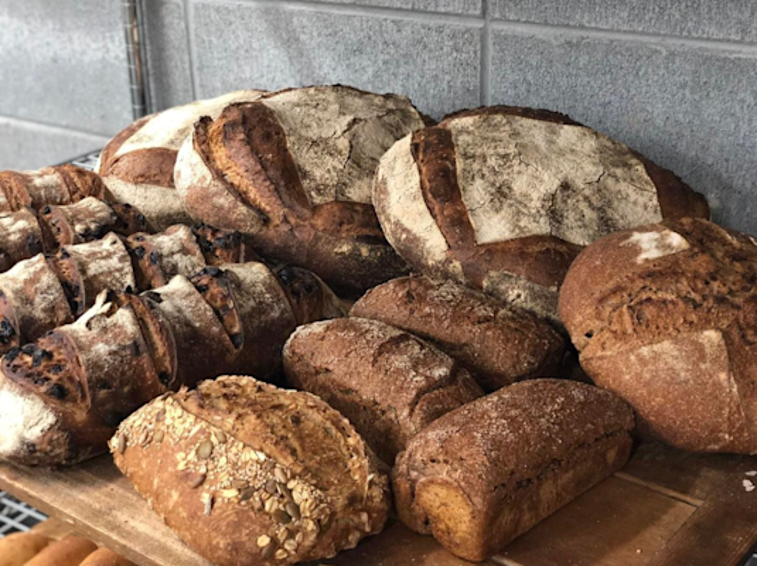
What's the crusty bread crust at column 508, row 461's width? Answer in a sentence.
I'd say 96 mm.
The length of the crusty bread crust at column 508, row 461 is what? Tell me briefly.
About 180 mm, I think.
